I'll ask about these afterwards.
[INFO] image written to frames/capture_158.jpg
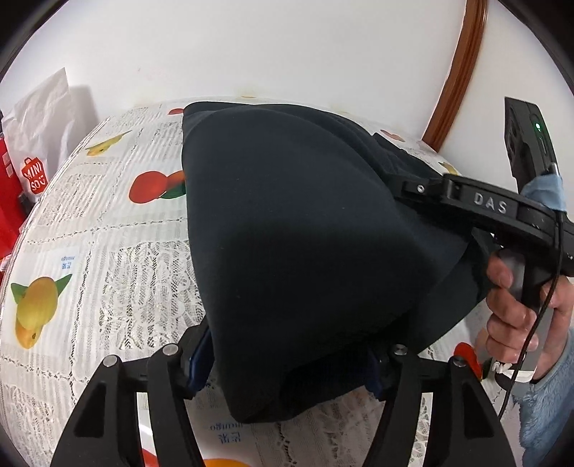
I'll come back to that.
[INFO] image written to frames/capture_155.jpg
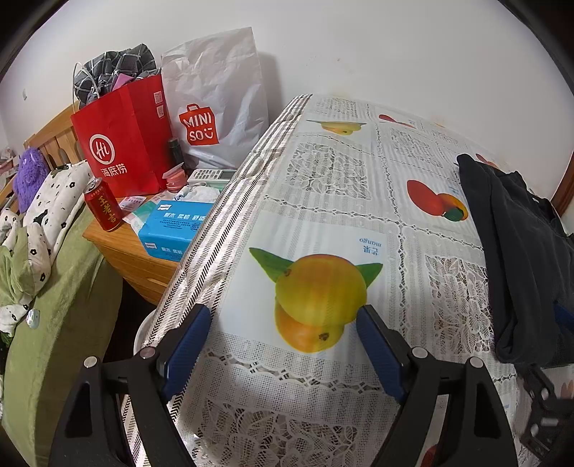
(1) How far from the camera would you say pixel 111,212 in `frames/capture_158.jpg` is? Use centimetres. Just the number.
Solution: 15.1
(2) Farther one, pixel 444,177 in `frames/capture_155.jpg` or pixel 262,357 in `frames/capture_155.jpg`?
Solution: pixel 444,177 in `frames/capture_155.jpg`
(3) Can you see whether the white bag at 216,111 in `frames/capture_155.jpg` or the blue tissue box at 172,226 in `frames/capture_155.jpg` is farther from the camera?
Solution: white bag
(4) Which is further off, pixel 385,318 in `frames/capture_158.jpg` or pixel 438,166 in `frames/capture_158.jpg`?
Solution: pixel 438,166 in `frames/capture_158.jpg`
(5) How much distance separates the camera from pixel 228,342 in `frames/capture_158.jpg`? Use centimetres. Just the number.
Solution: 7.5
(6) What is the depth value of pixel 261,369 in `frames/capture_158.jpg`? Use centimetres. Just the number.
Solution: 7.7
